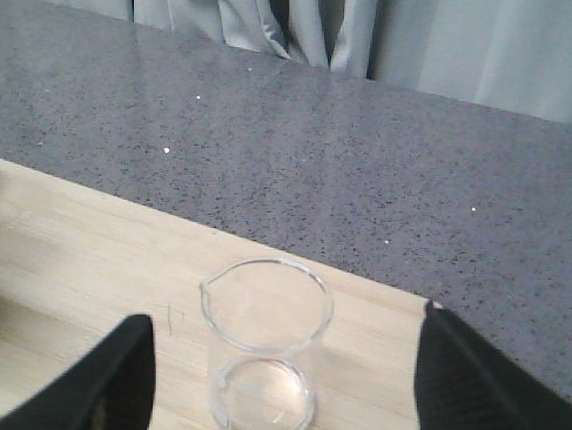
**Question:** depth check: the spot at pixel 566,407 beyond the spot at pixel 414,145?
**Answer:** no

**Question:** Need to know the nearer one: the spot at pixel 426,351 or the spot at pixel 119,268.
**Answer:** the spot at pixel 426,351

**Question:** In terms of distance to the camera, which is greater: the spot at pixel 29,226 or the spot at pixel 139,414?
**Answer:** the spot at pixel 29,226

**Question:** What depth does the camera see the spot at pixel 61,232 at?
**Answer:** 13.0 inches

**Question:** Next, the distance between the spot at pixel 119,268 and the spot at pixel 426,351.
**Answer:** 9.1 inches

